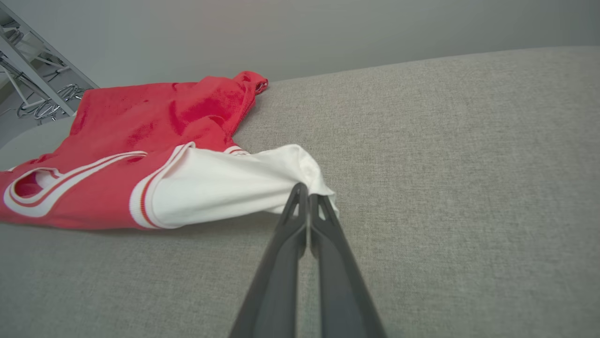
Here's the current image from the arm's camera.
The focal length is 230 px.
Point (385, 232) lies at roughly 14.9 cm from the camera.
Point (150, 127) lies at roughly 24.2 cm from the camera.
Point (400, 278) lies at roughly 13.3 cm from the camera.
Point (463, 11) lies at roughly 34.3 cm from the camera.
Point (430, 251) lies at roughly 13.7 cm from the camera.
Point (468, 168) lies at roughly 16.0 cm from the camera.
